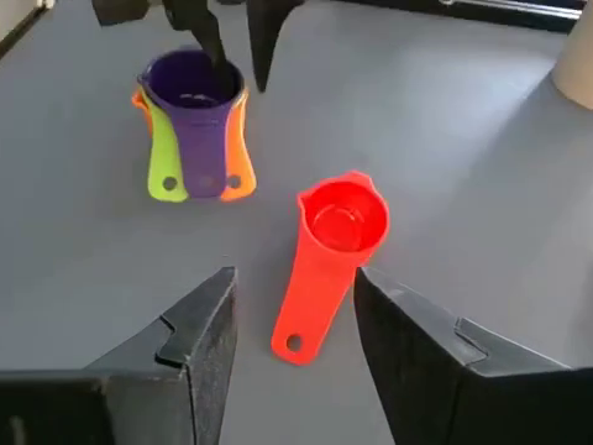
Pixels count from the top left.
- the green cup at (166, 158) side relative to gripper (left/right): Left
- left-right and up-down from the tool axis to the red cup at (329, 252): Right: 30 mm and down: 61 mm
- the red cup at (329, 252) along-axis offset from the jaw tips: 155 mm
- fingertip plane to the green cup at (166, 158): 205 mm
